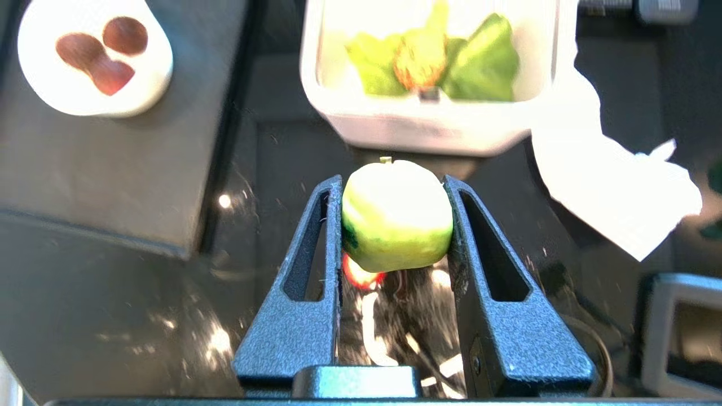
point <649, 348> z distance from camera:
27.9cm
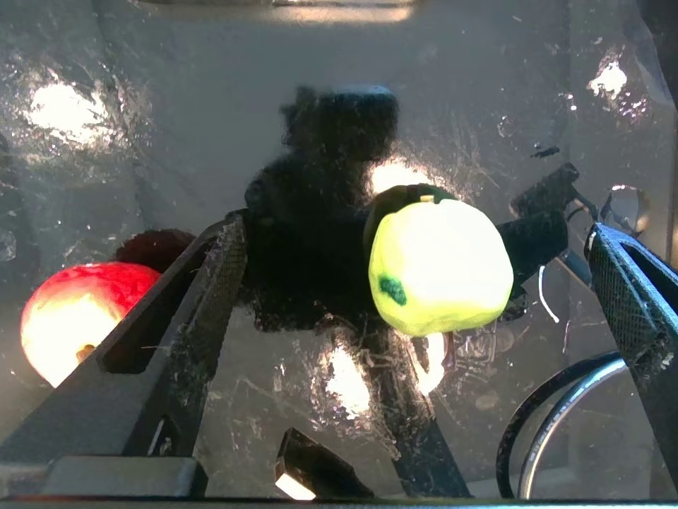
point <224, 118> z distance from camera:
12.1cm
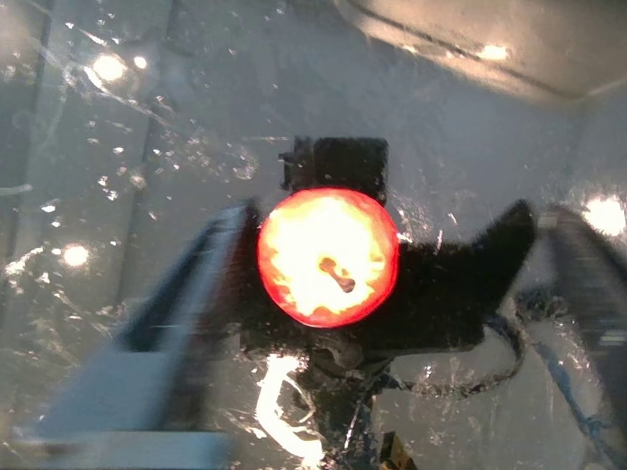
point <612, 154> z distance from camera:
12.3cm
